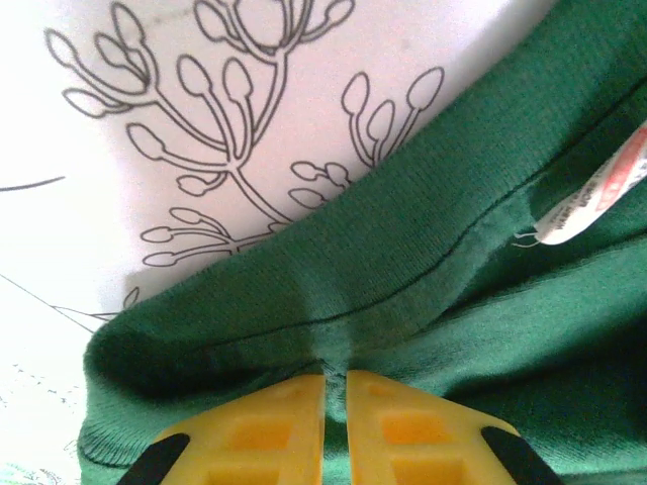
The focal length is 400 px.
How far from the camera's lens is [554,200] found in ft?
0.201

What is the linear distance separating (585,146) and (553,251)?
20 mm

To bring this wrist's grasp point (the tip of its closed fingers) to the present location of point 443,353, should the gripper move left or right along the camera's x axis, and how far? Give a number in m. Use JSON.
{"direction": "right", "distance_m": 0.023}

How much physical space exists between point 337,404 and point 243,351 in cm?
2.9

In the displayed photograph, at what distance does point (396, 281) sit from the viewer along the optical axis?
2.64 inches

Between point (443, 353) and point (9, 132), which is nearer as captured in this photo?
point (9, 132)

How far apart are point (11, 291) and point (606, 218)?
0.101m

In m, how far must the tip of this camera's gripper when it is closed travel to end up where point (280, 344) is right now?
0.027

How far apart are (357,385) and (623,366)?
71mm

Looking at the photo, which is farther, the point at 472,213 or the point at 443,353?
the point at 443,353

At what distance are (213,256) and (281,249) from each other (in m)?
0.013

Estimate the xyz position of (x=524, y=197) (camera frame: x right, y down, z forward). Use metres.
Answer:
(0.032, -0.007, 0.063)

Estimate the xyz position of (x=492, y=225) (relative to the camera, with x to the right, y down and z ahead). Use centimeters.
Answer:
(2.8, -0.3, 6.6)

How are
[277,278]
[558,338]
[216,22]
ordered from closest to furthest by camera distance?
[216,22] → [277,278] → [558,338]

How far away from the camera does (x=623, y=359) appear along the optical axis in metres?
0.099

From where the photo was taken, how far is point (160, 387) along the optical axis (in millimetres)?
76

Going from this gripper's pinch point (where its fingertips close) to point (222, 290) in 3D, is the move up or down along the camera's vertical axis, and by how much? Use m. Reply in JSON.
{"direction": "up", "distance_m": 0.027}

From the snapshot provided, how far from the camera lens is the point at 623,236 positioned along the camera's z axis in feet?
0.223

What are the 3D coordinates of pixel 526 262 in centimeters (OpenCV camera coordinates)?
(3.7, 0.3, 7.2)

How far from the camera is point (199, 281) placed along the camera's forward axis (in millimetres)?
65

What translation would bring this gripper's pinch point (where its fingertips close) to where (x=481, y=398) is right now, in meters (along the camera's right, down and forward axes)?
(0.037, 0.004, 0.004)

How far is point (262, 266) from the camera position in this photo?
0.209 feet

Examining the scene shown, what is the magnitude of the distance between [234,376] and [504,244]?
0.057 meters

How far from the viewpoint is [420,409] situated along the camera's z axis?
70 millimetres

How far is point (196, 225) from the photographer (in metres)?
0.062

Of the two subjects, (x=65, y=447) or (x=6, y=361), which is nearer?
(x=6, y=361)

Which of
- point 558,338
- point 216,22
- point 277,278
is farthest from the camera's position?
point 558,338
